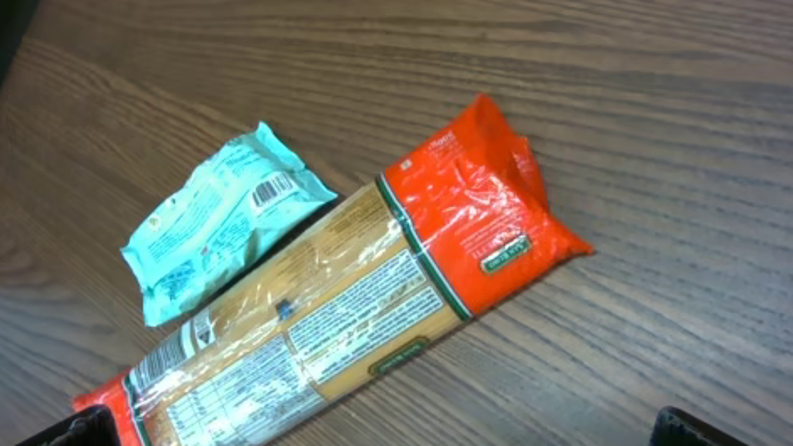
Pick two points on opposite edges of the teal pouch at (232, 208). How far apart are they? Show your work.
True size: about 12.8 cm
Edges: (140, 283), (297, 156)
Size in pixels = sqrt((297 - 140)^2 + (283 - 156)^2) = 202 px
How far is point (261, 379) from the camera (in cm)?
27.4
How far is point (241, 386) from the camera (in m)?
0.277
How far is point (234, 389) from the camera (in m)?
0.278
